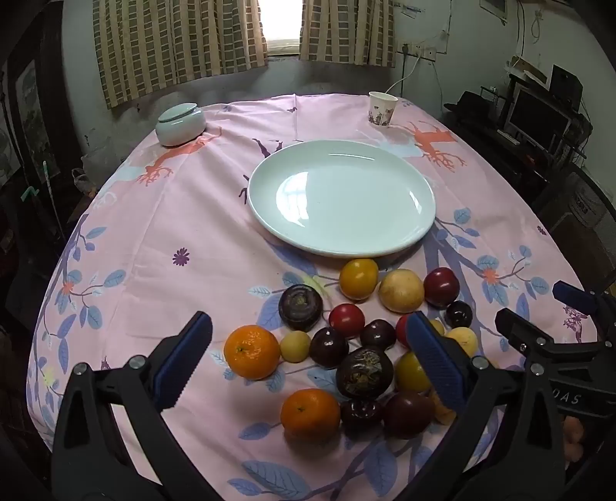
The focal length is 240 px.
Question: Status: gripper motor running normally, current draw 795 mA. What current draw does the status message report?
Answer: 795 mA.

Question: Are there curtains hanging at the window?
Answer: Yes, patterned curtains hang at the window.

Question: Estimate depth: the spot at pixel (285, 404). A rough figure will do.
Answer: Approximately 145 mm.

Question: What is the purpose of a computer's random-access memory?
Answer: It temporarily holds the data and programs that the computer is actively using.

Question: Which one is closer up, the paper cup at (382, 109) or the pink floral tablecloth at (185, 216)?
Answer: The pink floral tablecloth.

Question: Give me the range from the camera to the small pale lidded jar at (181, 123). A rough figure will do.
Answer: Approximately 458 mm.

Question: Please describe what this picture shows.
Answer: The picture shows a table covered with a pink patterned cloth, on which an assortment of fruit lies in front of an empty pale plate, with black gripper parts in the foreground.

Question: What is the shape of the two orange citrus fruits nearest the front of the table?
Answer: They are approximately spherical.

